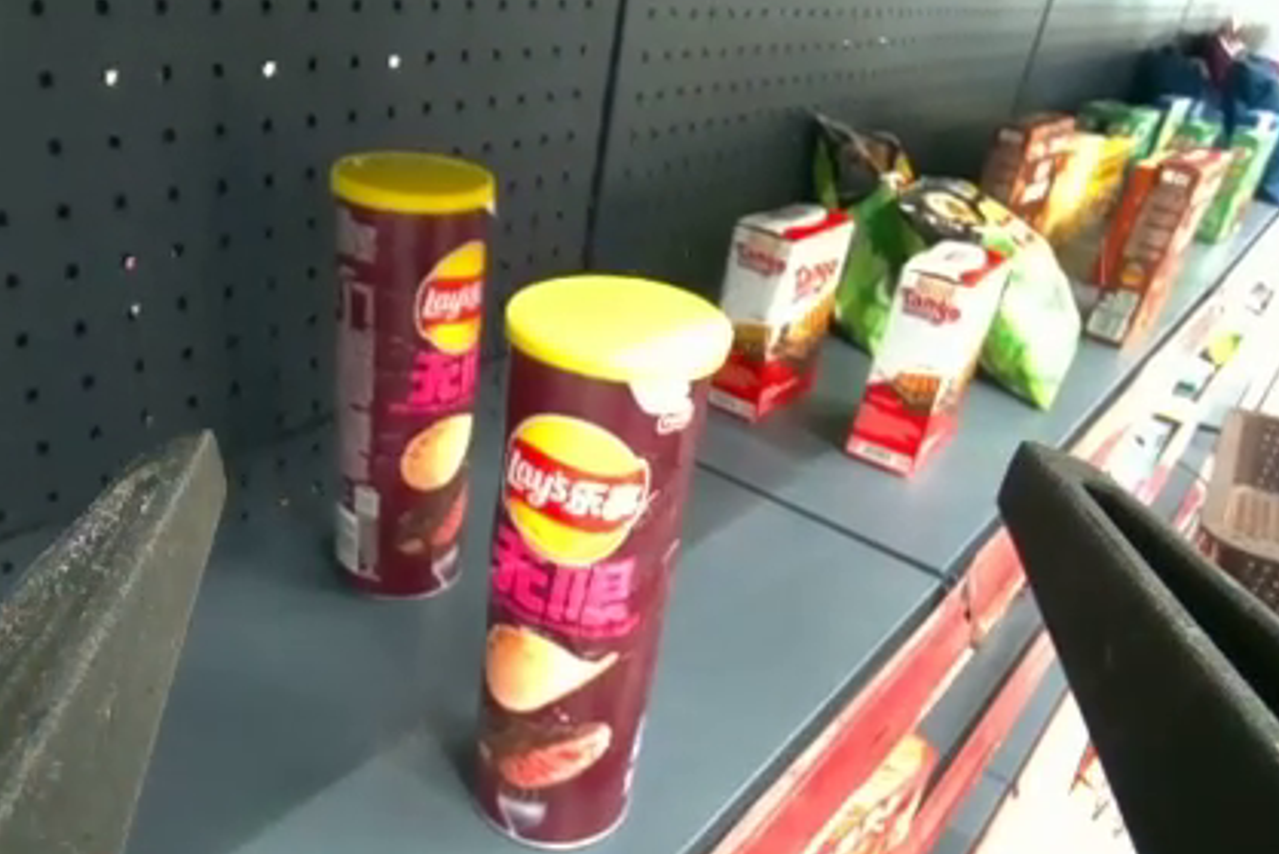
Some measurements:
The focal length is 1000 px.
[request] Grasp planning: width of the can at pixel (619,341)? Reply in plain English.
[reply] The can at pixel (619,341): about 6.6 centimeters.
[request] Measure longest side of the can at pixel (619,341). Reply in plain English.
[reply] It's about 21.7 centimeters long.
